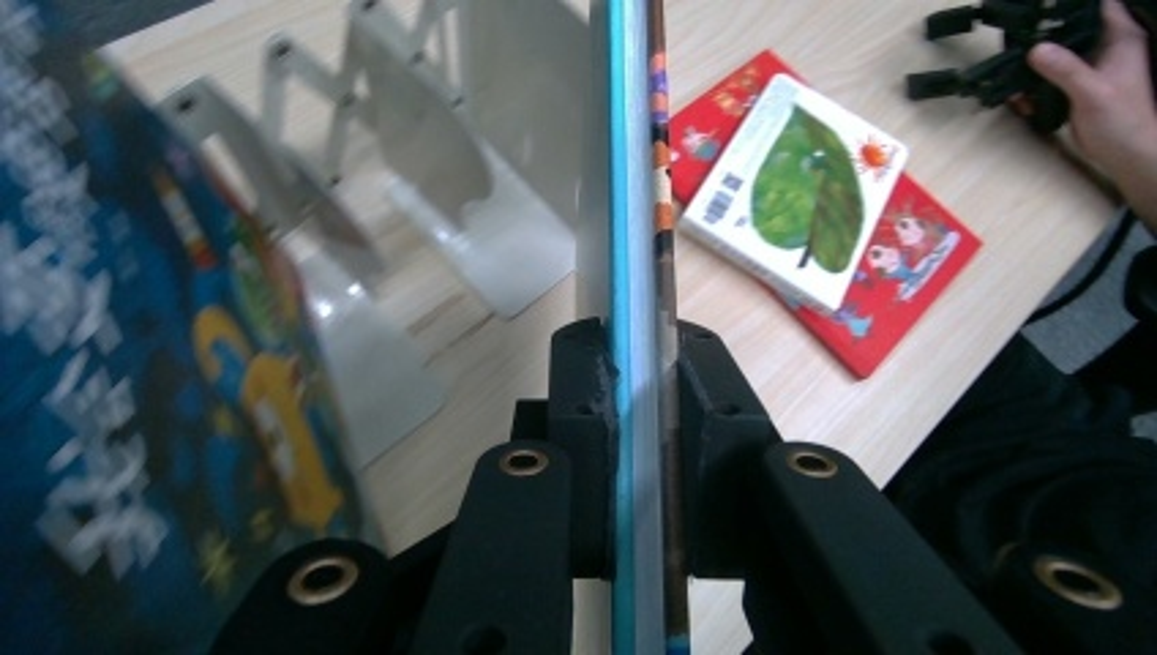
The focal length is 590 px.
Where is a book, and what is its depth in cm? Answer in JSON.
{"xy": [784, 208], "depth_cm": 44.2}
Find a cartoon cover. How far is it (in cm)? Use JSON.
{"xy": [176, 473], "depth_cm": 16.1}
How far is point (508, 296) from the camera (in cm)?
41.0
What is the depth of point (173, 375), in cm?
18.0
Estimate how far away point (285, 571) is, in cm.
5.7
